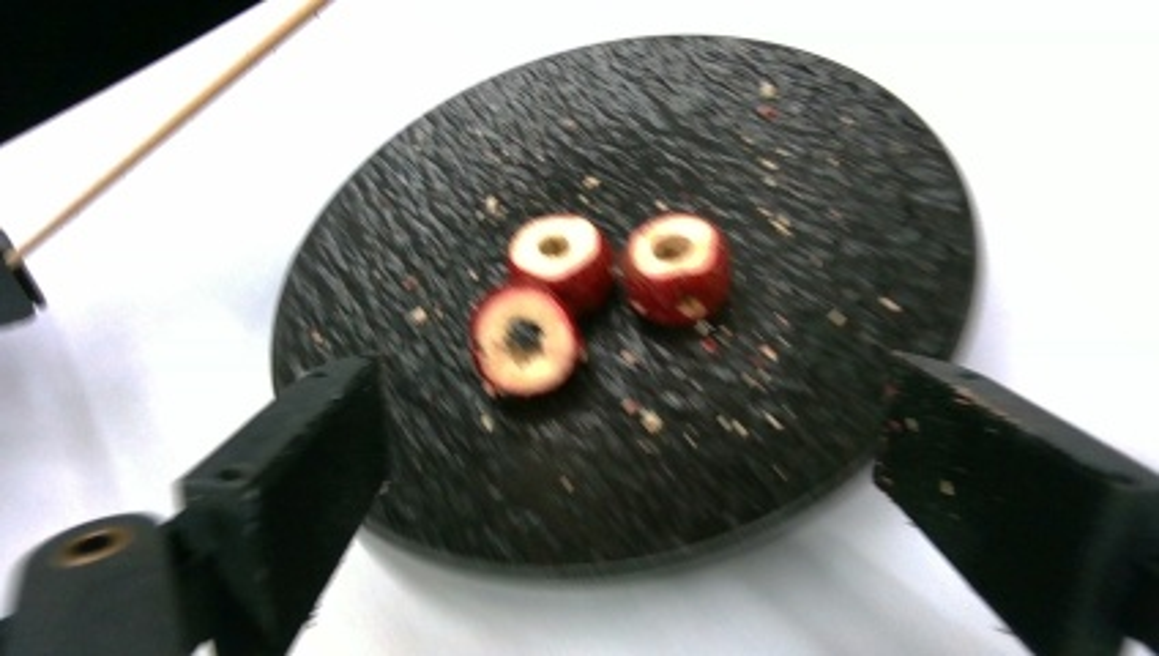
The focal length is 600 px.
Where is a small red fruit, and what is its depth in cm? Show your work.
Position in the image: (673, 266)
Opposite edges: (675, 214), (675, 323)
Span in the image = 323 - 214 = 109 px
Actual span ≈ 3.1 cm
Distance = focal length · actual span / span in the image = 600 · 3.1 / 109 = 17.1 cm
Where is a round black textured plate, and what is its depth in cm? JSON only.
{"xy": [709, 425], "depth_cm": 14.5}
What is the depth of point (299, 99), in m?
0.33
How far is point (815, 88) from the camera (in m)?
0.20
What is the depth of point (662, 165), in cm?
20.7
